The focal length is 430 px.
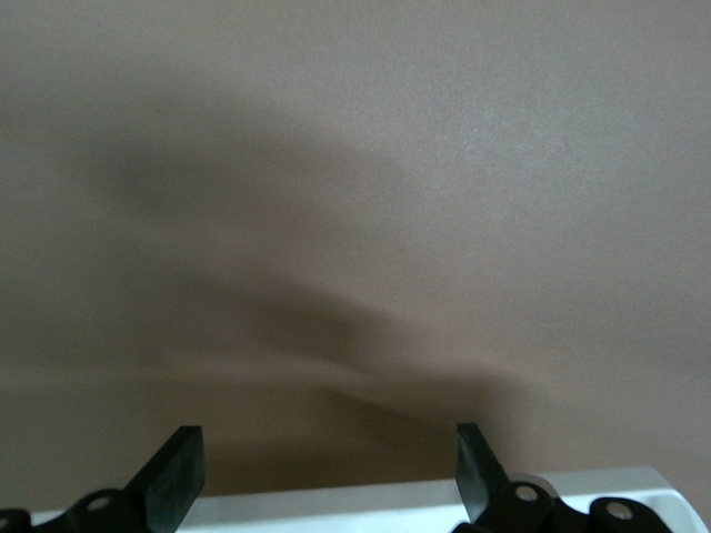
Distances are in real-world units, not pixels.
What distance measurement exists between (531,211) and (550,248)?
0.069 feet

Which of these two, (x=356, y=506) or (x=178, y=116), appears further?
(x=178, y=116)

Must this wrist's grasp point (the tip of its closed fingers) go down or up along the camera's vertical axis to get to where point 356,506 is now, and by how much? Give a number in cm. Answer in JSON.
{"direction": "down", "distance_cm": 2.3}

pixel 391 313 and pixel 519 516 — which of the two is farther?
pixel 391 313

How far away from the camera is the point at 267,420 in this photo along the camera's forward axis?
0.742 feet

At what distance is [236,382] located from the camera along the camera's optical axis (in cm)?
21.9

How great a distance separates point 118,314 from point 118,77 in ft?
0.35

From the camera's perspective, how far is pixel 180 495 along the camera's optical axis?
13.1cm

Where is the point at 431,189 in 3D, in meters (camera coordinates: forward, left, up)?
(0.194, -0.033, 0.037)

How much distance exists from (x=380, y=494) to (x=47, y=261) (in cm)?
17.8

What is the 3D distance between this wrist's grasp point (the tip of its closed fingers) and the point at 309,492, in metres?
0.02

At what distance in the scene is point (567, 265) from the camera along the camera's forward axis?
8.19 inches

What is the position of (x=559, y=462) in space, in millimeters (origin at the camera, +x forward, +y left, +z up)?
(244, -115, -109)

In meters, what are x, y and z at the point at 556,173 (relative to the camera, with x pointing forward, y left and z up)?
(0.194, -0.089, 0.044)

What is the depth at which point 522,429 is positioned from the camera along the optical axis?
23.6 cm

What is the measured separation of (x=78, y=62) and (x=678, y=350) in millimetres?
313

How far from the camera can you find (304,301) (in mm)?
207

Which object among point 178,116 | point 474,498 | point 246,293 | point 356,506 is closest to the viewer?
point 474,498

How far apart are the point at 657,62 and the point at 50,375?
0.32 meters

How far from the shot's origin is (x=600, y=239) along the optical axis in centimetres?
20.5

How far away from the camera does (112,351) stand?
210 millimetres

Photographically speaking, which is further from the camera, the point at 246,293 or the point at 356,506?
the point at 246,293

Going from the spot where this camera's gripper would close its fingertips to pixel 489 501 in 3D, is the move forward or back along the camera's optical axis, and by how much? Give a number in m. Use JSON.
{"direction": "back", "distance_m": 0.052}

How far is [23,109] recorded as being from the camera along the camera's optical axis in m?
0.17

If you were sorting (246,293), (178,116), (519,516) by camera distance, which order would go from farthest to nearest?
1. (246,293)
2. (178,116)
3. (519,516)

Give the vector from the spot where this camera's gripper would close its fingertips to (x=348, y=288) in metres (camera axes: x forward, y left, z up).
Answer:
(0.042, -0.005, 0.054)

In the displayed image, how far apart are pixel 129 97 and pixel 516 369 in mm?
220
